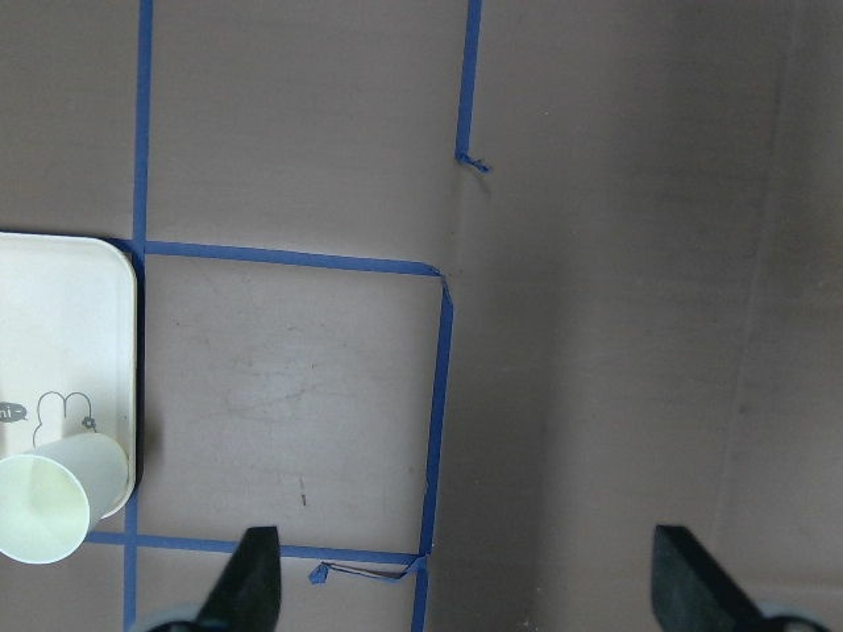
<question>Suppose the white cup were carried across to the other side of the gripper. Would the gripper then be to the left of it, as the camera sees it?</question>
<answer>yes</answer>
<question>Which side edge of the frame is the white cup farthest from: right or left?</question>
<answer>right</answer>
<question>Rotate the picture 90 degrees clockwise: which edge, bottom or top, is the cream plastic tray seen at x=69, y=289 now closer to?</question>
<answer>top</answer>
